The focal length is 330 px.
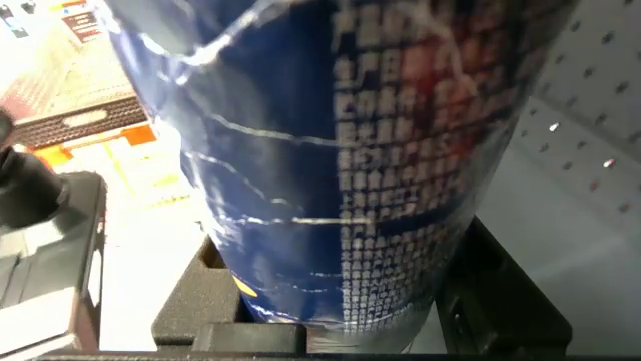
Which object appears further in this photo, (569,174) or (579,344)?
(569,174)

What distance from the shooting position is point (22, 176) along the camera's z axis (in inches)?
15.29

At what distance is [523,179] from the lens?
1.018 feet

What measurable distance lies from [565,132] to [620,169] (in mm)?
48

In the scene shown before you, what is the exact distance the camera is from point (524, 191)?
0.992ft

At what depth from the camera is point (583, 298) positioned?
0.234 meters

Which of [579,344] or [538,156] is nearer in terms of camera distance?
[579,344]

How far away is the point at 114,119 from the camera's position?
61.5 cm

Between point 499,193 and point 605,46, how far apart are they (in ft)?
0.438

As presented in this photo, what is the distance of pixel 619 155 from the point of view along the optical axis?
0.786 feet

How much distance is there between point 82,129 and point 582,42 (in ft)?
2.426

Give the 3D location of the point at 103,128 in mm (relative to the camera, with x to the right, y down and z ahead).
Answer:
(-413, -97, 622)

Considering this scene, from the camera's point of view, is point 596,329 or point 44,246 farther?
point 44,246

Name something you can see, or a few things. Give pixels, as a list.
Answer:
- can [371,150]

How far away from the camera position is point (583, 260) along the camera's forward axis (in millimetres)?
251

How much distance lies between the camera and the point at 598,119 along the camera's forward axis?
0.804ft

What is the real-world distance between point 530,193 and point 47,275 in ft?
1.710

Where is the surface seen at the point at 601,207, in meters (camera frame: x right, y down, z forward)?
(0.224, 0.022, 0.260)
